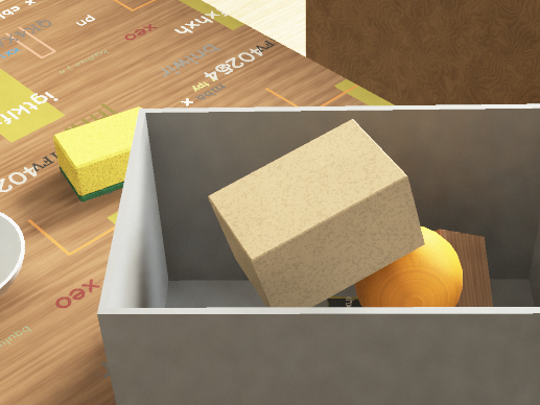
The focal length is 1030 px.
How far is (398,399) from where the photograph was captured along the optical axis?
2.054 ft

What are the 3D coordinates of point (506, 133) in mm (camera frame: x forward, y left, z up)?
(735, -167, 49)

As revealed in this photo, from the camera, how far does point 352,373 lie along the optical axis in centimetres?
61.1

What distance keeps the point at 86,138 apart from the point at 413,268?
0.390m

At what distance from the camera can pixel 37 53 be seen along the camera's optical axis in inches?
43.86

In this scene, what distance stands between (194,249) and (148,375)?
0.211m

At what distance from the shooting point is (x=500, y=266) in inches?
32.30

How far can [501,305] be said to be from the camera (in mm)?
808

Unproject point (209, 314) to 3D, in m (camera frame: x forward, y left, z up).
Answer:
(0.582, 0.034, -0.063)

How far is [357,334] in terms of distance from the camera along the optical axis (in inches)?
23.20

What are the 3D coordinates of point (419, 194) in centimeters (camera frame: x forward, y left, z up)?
(77.4, -11.2, 0.6)

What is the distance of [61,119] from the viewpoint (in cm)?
102.1

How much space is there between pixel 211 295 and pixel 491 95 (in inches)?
27.54

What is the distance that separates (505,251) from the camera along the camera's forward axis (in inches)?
31.86

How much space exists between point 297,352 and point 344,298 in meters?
0.189

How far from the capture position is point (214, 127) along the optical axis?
73.9 cm
